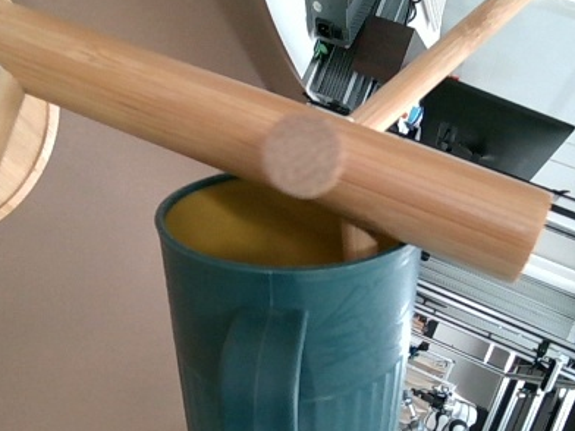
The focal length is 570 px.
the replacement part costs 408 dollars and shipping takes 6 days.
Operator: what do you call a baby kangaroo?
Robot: a joey
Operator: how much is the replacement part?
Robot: the replacement part costs 408 dollars.
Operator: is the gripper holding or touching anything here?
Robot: it's hard to tell, since no gripper fingers are clearly visible in the photo.
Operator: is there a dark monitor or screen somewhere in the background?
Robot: yes, there is
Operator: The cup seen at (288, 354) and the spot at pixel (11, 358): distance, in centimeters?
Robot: 38.5 cm
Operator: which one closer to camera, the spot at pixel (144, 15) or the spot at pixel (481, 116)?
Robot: the spot at pixel (144, 15)
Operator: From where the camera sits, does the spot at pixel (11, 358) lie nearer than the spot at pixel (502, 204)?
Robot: no
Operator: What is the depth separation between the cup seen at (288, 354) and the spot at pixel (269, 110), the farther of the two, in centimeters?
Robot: 2.6 cm
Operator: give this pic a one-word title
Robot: workshop
